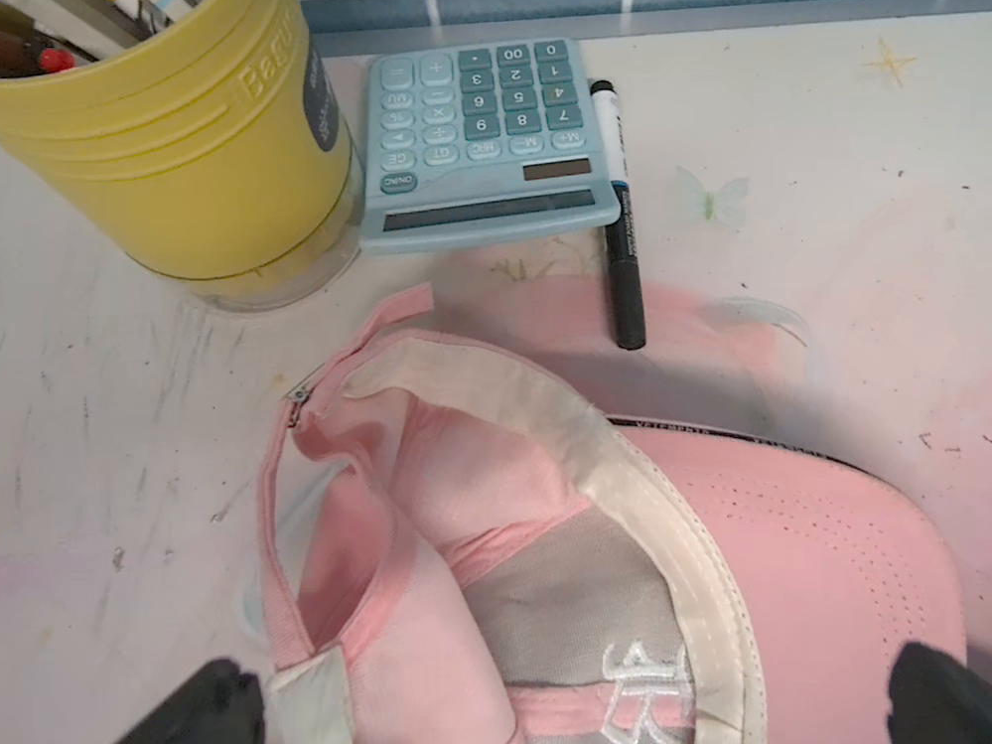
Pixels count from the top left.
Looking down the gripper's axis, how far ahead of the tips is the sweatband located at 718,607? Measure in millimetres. about 83 millimetres
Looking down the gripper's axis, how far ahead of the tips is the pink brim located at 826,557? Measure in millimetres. about 104 millimetres
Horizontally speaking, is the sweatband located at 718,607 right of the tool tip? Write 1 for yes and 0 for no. 1
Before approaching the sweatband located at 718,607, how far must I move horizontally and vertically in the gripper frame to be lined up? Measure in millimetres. right by 46 millimetres and down by 91 millimetres
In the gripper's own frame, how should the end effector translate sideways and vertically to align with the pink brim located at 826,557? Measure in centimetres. right by 8.8 centimetres and down by 9.5 centimetres
